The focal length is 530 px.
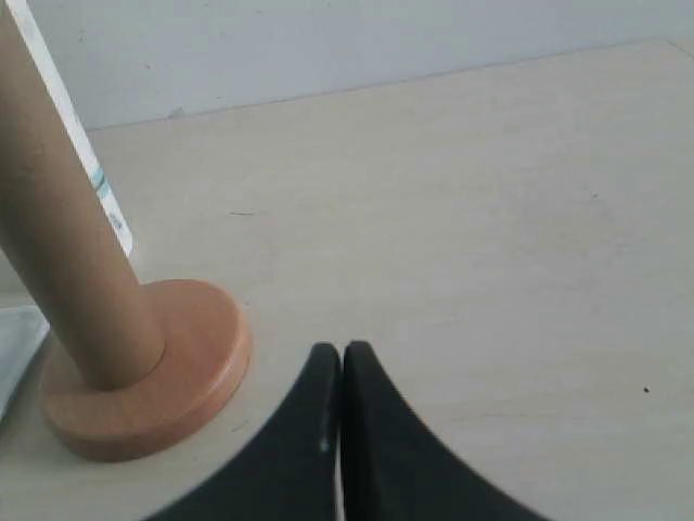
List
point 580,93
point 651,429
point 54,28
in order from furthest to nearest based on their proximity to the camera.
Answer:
point 54,28 → point 580,93 → point 651,429

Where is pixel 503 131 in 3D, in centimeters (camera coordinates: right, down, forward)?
(14.9, -10.1, 50.7)

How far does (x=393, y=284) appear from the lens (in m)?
0.365

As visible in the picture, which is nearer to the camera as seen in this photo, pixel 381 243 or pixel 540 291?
pixel 540 291

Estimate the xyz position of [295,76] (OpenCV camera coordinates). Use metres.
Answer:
(-0.060, -0.194, 0.643)

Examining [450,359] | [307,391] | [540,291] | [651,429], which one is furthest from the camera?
[540,291]

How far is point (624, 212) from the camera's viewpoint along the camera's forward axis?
385mm

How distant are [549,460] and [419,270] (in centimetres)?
15.1

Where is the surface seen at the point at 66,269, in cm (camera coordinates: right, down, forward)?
(-13.4, 1.5, 26.0)

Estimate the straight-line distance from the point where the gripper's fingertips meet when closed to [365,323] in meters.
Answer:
0.221

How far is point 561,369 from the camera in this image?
0.290m

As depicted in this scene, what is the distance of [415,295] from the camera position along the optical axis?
353 millimetres

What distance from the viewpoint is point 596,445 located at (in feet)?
0.835

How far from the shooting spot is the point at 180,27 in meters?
0.606

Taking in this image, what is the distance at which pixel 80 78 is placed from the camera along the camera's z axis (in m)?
0.640

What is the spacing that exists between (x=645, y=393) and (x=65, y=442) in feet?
1.011

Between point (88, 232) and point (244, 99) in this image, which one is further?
point (244, 99)

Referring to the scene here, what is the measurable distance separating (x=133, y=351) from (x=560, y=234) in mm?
287

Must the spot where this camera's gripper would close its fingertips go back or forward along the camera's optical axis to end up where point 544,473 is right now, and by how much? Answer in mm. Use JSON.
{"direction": "forward", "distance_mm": 128}

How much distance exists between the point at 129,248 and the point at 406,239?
0.233 m

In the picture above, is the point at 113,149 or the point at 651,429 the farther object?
the point at 113,149

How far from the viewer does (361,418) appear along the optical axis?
8.6cm

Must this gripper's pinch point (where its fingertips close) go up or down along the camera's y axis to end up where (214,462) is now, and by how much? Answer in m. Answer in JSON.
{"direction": "down", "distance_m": 0.085}

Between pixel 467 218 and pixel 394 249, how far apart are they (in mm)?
64

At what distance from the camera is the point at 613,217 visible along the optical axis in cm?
38.2

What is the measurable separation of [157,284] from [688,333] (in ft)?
1.090

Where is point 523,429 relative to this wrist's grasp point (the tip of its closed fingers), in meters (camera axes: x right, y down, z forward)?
(0.089, 0.063, 0.147)
